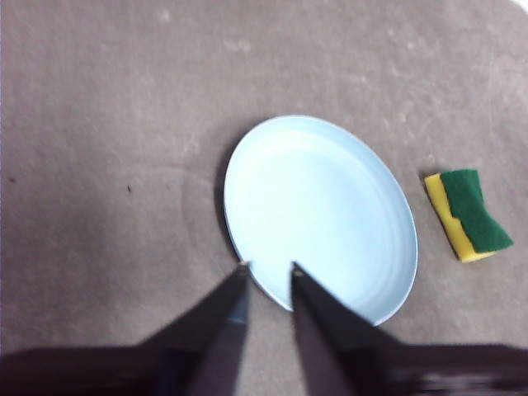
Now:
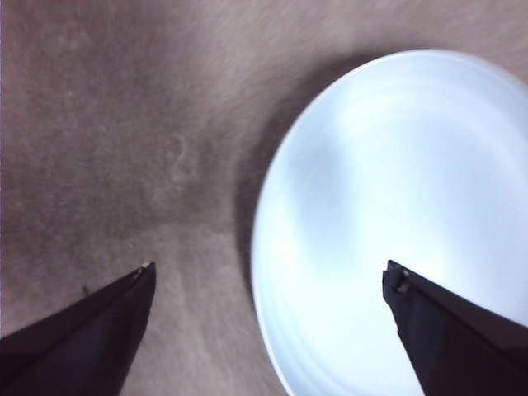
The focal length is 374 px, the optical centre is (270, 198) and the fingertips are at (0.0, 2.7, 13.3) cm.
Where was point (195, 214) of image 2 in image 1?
[194, 167]
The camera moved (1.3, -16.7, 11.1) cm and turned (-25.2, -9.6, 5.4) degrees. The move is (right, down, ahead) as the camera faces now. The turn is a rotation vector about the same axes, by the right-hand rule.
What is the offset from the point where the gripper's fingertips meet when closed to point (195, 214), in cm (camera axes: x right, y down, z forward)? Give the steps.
Match in image 1: (194, 167)
Lens distortion: small
Without the rotation = (194, 167) rotated by (25.2, 9.6, -5.4) degrees = (241, -9)
Parallax in y = -9 - 214 = -223 px
Pixels from centre = -9 - 198 = -207 px
Depth = (focal length * move down - pixels from centre * move ahead) / parallax = (374 * (-16.7) - (-207) * 11.1) / (-223) = (-6245.8 - (-2297.7)) / (-223) = -3948.1 / (-223) = 17.7 cm
Right of the camera = (x - centre x) * depth / focal length = (195 - 270) * 17.7 / 374 = -3.5 cm
Down from the camera = (y - centre y) * depth / focal length = (214 - 198) * 17.7 / 374 = 0.8 cm
Offset = (right, down, depth) - fingertips = (-3.5, 0.8, 17.7) - (0.0, 2.7, 13.3) = (-3.5, -1.9, 4.4) cm
Between the fingers? no
